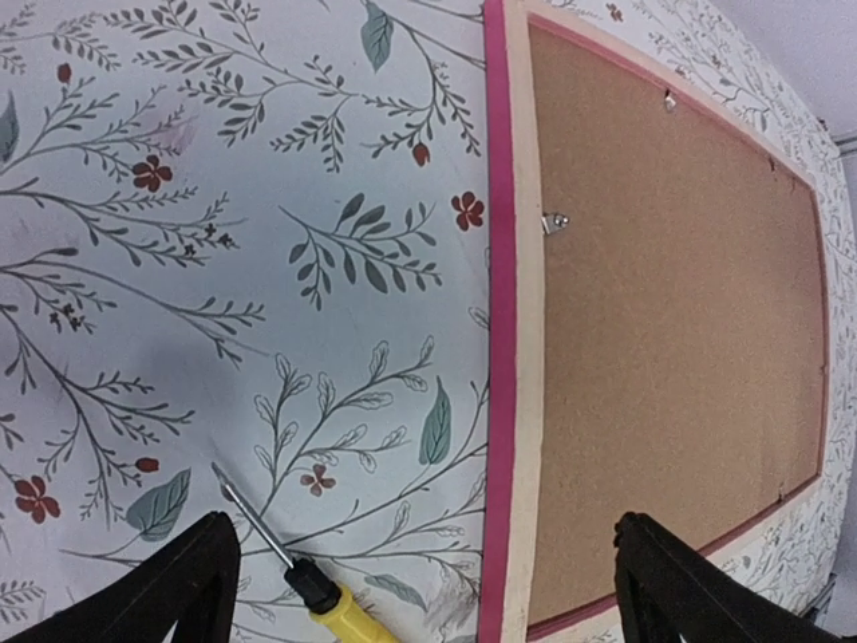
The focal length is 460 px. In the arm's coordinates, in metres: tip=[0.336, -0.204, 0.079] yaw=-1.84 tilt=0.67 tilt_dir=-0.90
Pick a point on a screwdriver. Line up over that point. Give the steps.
Screwdriver: at (331, 603)
Going straight down, the gripper lands at: (340, 470)
Gap right in the image ≈ -0.010 m
Gap up in the image ≈ -0.048 m
Image right, in the arm's axes = (cos(yaw), sin(yaw)) = (cos(-1.84), sin(-1.84)) = (-0.266, -0.964)
Image up, in the arm's axes = (-sin(yaw), cos(yaw)) = (0.964, -0.266)
Move = gap right · image right + gap up · image up = -0.010 · (-0.266, -0.964) + (-0.048) · (0.964, -0.266) = (-0.044, 0.022) m
Target = tip + move = (0.336, -0.204) + (-0.044, 0.022) = (0.292, -0.182) m
Length of the move = √((-0.044)² + 0.022²) = 0.049 m
Lined up before moving (within 0.02 m)? 0.049 ≥ 0.02, so no
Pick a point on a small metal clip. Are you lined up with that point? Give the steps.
Small metal clip: at (555, 221)
Going straight down, the gripper lands at: (340, 470)
Gap right in the image ≈ 0.091 m
Gap up in the image ≈ 0.101 m
Image right, in the arm's axes = (cos(yaw), sin(yaw)) = (cos(-1.84), sin(-1.84)) = (-0.266, -0.964)
Image up, in the arm's axes = (-sin(yaw), cos(yaw)) = (0.964, -0.266)
Move = gap right · image right + gap up · image up = 0.091 · (-0.266, -0.964) + 0.101 · (0.964, -0.266) = (0.073, -0.115) m
Target = tip + move = (0.336, -0.204) + (0.073, -0.115) = (0.409, -0.319) m
Length of the move = √(0.073² + (-0.115)²) = 0.136 m
Lined up (within 0.02 m)? 0.136 ≥ 0.02, so no
